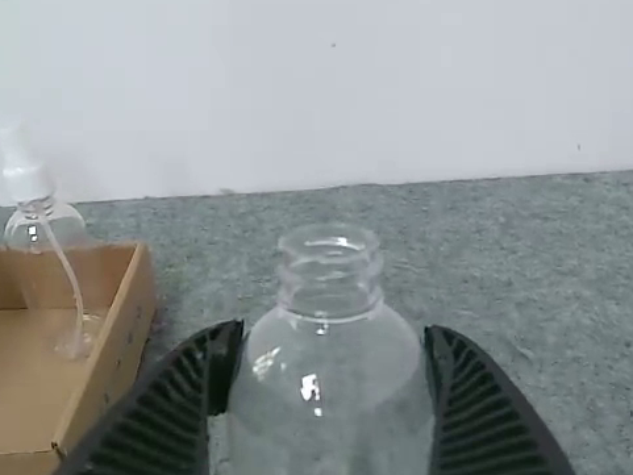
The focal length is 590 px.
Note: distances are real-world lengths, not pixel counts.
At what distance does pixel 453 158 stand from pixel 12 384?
1.230 ft

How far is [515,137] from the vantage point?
515mm

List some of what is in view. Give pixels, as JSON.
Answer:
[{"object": "uncapped bottle", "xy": [329, 295]}]

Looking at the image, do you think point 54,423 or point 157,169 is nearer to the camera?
point 54,423

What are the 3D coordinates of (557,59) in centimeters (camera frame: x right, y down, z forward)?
(20.0, -14.7, 47.9)

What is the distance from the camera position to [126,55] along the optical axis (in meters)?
0.46

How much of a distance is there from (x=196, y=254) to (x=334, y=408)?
0.35 m

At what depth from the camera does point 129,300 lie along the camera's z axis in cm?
34.8

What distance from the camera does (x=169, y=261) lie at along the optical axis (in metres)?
0.45

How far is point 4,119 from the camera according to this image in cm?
47.5

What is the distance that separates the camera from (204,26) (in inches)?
17.69

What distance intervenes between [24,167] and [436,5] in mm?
313

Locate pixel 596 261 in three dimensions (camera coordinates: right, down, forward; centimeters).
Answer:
(20.5, 1.7, 42.6)

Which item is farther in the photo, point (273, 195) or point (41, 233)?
point (273, 195)

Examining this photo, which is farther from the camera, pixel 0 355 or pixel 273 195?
pixel 273 195

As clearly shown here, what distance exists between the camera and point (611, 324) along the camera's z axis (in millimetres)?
373

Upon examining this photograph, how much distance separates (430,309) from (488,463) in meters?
0.31

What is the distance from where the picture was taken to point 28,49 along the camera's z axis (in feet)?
1.47
